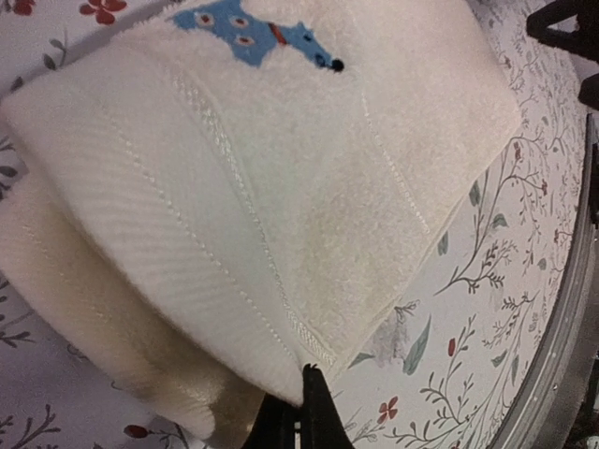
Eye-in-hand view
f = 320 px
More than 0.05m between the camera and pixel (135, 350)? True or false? true
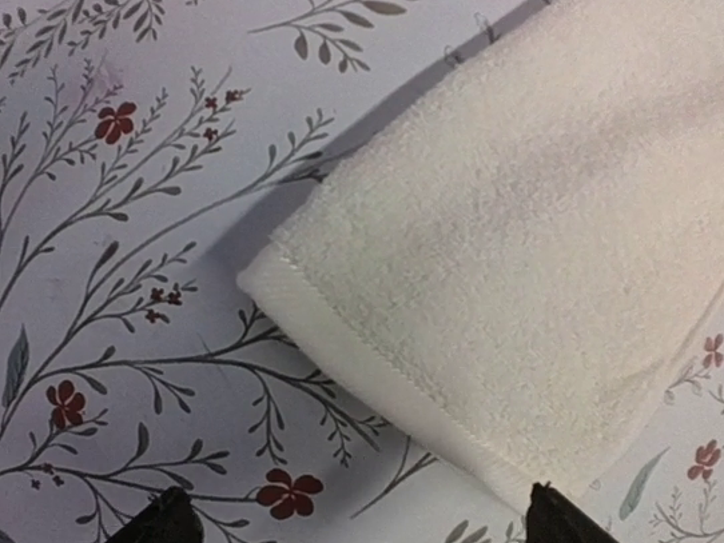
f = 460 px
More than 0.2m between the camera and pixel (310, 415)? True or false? false
